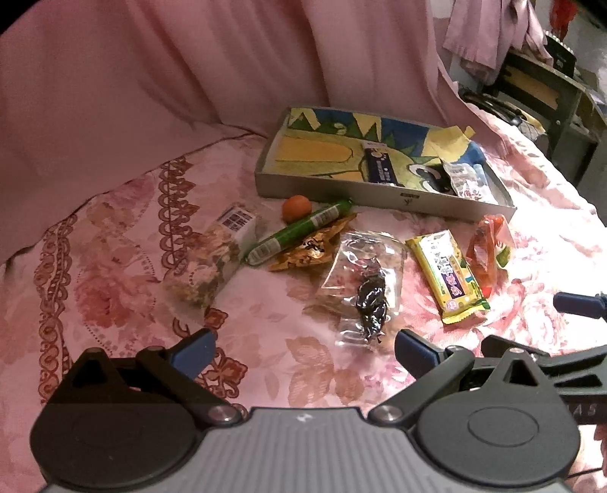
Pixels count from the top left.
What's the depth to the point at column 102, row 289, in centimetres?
roughly 22.7 cm
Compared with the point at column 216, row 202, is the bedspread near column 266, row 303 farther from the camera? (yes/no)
no
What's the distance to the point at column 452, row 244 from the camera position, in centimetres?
roughly 28.1 cm
